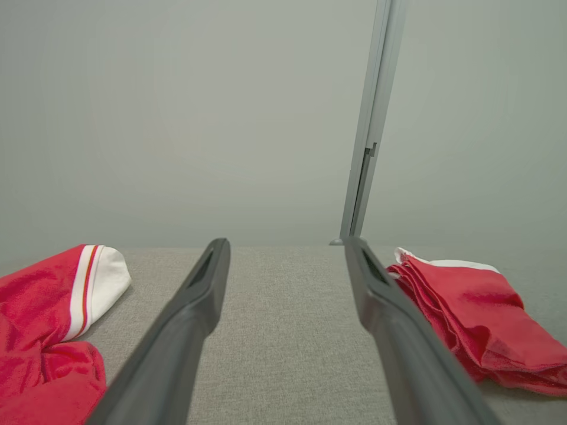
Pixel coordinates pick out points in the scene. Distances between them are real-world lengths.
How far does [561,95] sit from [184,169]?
3.189 feet

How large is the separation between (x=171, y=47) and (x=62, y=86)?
226 mm

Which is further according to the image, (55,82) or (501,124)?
(501,124)

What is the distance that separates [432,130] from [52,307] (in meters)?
0.786

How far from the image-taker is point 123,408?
0.052 metres

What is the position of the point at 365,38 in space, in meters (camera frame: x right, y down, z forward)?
(0.175, -0.373, 0.602)

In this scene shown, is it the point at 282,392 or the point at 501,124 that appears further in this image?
the point at 501,124

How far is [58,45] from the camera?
530 mm

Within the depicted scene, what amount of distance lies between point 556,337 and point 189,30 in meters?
0.728

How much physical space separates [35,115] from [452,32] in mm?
904

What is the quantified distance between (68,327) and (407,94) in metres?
0.739

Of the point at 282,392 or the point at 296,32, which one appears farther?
the point at 296,32

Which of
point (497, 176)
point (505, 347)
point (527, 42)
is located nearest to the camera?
point (505, 347)

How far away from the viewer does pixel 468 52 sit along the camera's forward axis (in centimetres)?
64.1

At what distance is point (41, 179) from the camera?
62.5 cm

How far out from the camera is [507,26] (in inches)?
24.58

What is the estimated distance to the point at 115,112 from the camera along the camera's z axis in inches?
23.36

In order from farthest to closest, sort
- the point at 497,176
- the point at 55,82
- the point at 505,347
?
the point at 497,176 > the point at 55,82 > the point at 505,347

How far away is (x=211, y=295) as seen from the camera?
0.081 m

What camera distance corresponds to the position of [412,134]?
2.320ft

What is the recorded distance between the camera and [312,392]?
226 mm

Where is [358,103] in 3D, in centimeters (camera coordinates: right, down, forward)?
(17.3, -24.9, 65.5)

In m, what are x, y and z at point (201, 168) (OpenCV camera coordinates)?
(-0.184, -0.098, 0.664)
